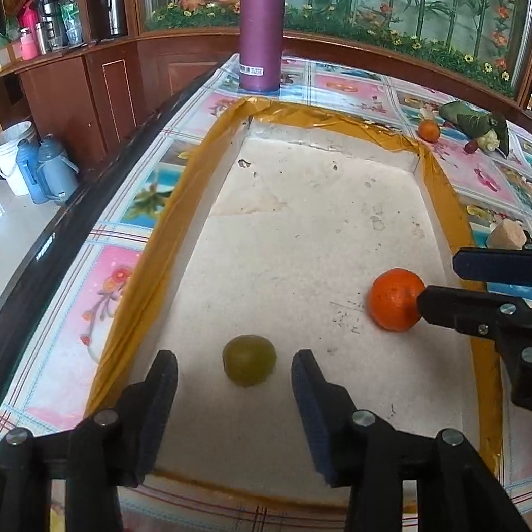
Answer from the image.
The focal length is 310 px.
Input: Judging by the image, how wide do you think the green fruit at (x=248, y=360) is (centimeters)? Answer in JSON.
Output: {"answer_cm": 2.6}
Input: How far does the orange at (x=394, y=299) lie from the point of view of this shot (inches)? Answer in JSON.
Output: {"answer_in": 5.8}
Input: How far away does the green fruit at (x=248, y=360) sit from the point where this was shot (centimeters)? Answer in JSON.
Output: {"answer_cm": 13.8}
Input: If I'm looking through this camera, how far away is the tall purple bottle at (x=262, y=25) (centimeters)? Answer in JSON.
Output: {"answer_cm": 31.7}
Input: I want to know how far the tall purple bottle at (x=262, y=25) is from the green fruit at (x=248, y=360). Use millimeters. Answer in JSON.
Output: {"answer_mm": 420}
